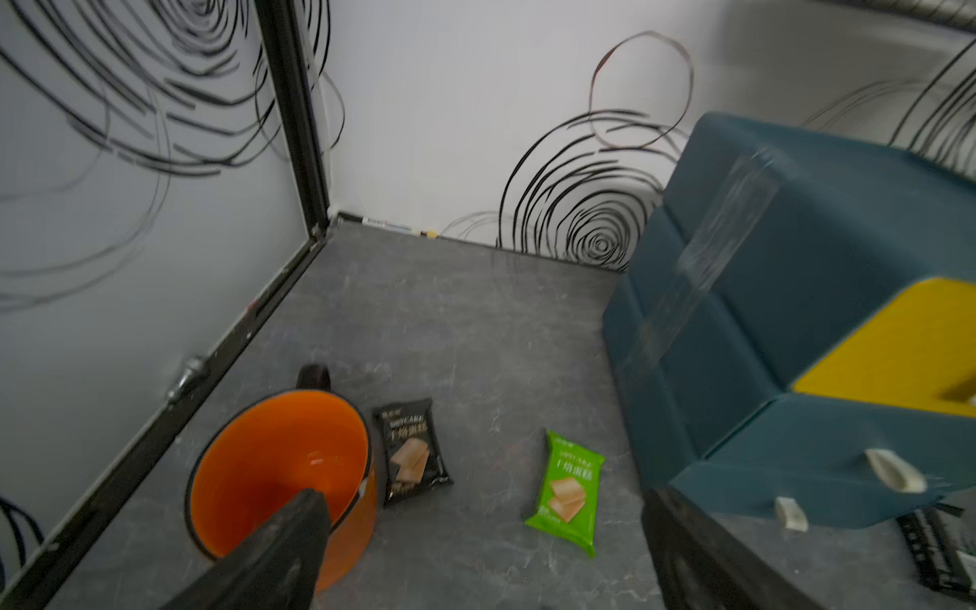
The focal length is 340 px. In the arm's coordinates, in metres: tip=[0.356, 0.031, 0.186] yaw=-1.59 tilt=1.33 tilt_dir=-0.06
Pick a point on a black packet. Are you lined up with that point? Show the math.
Black packet: at (410, 449)
Going straight down, the gripper lands: below the image
Offset right in the image ~ -0.033 m
Offset up in the image ~ 0.095 m
Image right, in the arm's axes = (cos(yaw), sin(yaw)) = (cos(-1.59), sin(-1.59)) = (-0.019, -1.000)
Image up, in the arm's axes = (-sin(yaw), cos(yaw)) = (1.000, -0.019)
Move = offset right * image right + offset up * image up = -0.033 * (-0.019, -1.000) + 0.095 * (1.000, -0.019) = (0.096, 0.031) m
Goal = tip + move = (0.356, 0.031) + (0.096, 0.031) = (0.452, 0.062) m
Length of the move = sqrt(0.096**2 + 0.031**2) = 0.101 m
Lined up (within 0.02 m)? 0.101 >= 0.02, so no
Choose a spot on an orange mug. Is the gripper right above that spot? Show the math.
Orange mug: at (280, 464)
Going straight down, the gripper lands: below the image
Offset right in the image ~ -0.117 m
Offset up in the image ~ 0.070 m
Image right, in the arm's axes = (cos(yaw), sin(yaw)) = (cos(-1.59), sin(-1.59)) = (-0.019, -1.000)
Image up, in the arm's axes = (-sin(yaw), cos(yaw)) = (1.000, -0.019)
Move = offset right * image right + offset up * image up = -0.117 * (-0.019, -1.000) + 0.070 * (1.000, -0.019) = (0.072, 0.116) m
Goal = tip + move = (0.356, 0.031) + (0.072, 0.116) = (0.428, 0.147) m
Length of the move = sqrt(0.072**2 + 0.116**2) = 0.137 m
Lined up (within 0.02 m)? 0.137 >= 0.02, so no
